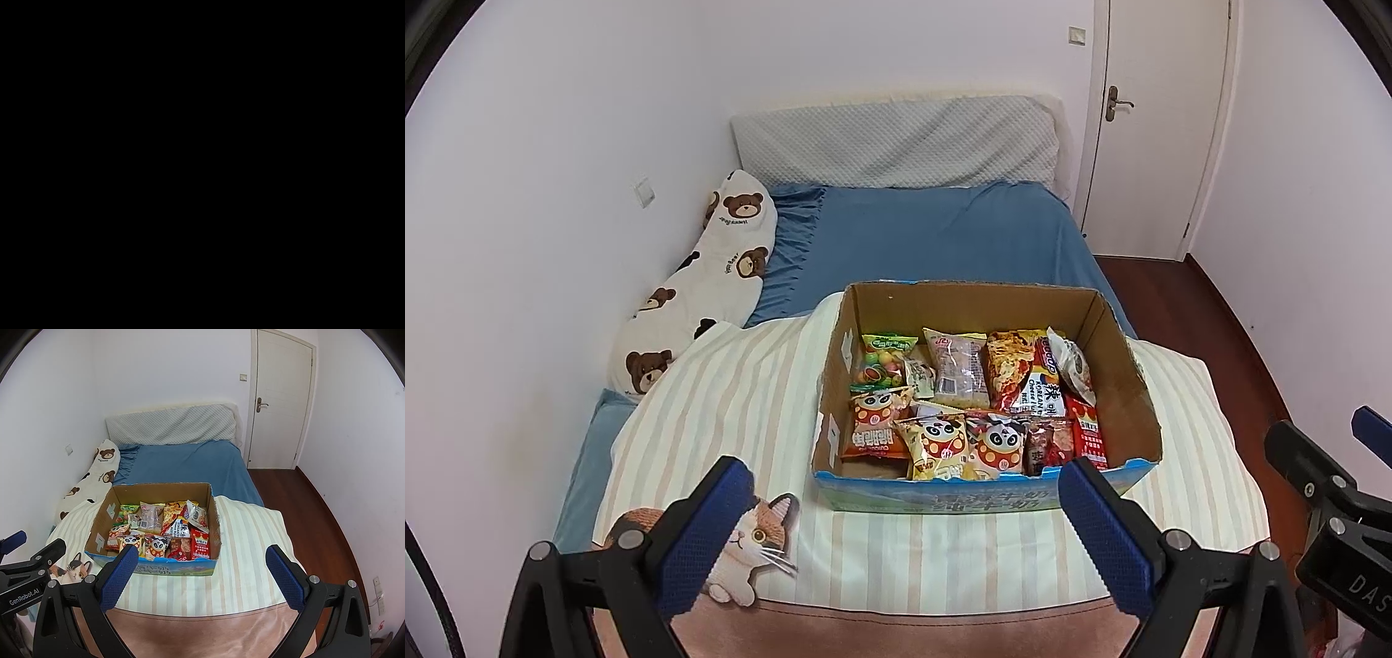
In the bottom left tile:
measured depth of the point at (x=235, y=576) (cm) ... 41.1
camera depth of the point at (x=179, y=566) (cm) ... 36.0
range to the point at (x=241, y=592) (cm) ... 37.7
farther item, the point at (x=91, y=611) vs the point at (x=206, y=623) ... point at (x=206, y=623)
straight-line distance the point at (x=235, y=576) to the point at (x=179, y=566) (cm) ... 17.4
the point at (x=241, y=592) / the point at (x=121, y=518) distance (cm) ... 47.2
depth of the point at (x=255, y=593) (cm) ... 37.0
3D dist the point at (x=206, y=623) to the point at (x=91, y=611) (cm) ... 40.4
